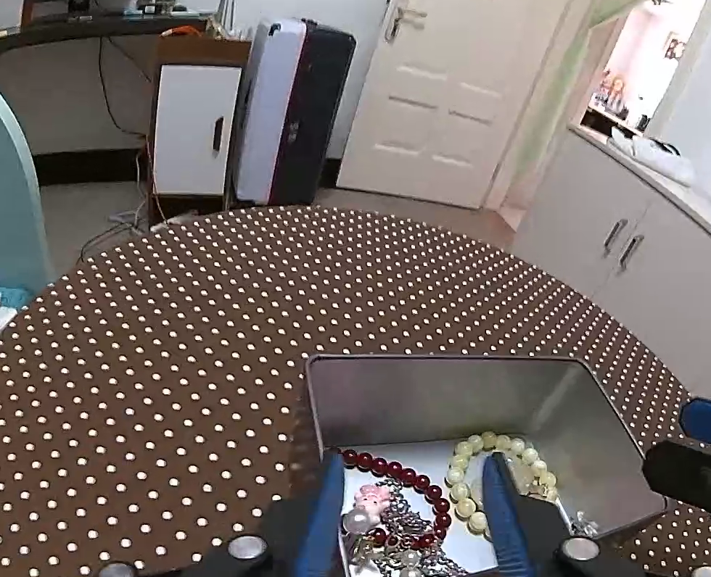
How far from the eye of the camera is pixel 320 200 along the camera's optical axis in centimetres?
208.0

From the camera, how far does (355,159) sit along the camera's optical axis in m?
2.153

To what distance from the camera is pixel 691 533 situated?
198 mm

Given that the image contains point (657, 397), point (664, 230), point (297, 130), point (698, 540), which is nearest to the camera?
point (698, 540)

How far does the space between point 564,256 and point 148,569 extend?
1268 millimetres

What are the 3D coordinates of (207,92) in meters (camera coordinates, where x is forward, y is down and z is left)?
(1.300, -0.646, 0.492)

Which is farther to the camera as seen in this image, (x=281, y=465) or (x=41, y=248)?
(x=41, y=248)

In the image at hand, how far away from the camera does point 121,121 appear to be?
1794 millimetres

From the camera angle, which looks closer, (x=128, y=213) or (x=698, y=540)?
(x=698, y=540)

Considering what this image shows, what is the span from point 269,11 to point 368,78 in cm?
56.6

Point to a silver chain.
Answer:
(413, 557)

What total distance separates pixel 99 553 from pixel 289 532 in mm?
129

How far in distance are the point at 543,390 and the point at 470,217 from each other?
7.376 ft

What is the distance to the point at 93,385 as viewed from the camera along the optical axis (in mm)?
210

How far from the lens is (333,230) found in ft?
1.290

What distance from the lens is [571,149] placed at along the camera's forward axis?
1.159 m

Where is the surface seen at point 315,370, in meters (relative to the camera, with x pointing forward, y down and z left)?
(0.173, 0.032, 0.016)

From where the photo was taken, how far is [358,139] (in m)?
2.091
